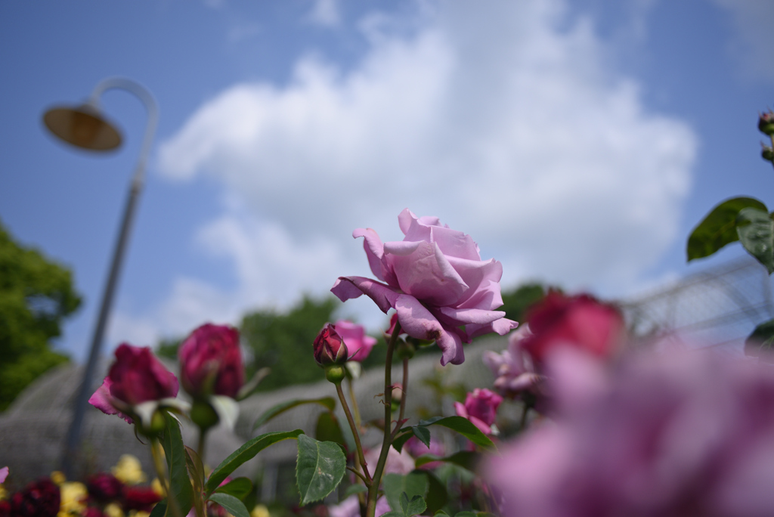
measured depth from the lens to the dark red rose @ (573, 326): 42.4 cm
